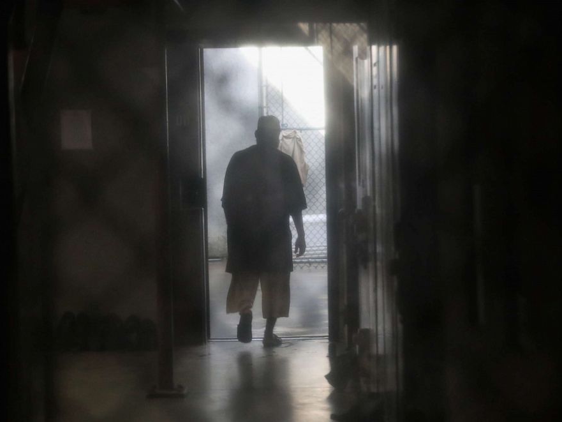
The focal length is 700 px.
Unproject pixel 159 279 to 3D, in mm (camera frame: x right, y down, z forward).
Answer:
(-456, 259, 2617)

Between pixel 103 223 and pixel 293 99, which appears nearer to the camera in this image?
pixel 103 223

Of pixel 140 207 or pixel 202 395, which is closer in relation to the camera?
pixel 202 395

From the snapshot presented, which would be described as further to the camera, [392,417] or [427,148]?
[392,417]

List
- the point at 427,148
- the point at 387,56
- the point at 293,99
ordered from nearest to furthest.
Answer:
the point at 427,148 < the point at 387,56 < the point at 293,99

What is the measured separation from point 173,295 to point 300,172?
329 cm

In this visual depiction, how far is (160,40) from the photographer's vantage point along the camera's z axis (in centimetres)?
266

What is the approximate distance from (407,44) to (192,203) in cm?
214

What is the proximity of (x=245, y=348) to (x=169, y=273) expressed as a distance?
1.10m

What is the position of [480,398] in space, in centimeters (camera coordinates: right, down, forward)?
(43, 40, 151)

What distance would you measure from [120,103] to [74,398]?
1.45 metres

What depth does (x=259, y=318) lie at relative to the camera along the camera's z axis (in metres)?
4.50

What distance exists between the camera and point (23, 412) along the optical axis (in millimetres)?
787

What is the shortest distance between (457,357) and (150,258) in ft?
7.02

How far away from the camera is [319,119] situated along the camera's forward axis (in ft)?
19.8

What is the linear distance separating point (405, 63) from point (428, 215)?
321 millimetres

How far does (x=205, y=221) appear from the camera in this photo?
3.62m

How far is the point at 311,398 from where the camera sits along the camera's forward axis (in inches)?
101

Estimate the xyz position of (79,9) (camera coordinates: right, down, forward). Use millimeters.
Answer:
(-970, -970, 3341)

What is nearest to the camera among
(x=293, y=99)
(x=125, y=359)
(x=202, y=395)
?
(x=202, y=395)

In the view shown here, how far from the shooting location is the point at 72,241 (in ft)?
11.2

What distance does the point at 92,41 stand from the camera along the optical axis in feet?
11.1

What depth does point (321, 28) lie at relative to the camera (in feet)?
11.0
